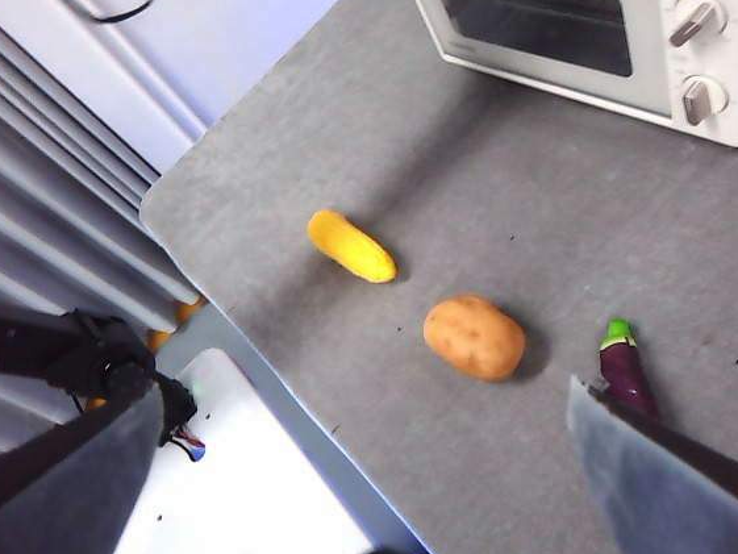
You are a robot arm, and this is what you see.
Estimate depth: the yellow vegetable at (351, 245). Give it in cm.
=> ~61.1 centimetres
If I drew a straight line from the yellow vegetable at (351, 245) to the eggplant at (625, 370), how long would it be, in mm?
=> ~290 millimetres
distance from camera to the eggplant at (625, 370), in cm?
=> ~43.3 centimetres
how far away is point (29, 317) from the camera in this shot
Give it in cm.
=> ~49.7 centimetres
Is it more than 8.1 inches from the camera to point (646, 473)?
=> no
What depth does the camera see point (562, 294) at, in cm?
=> ~51.6 centimetres
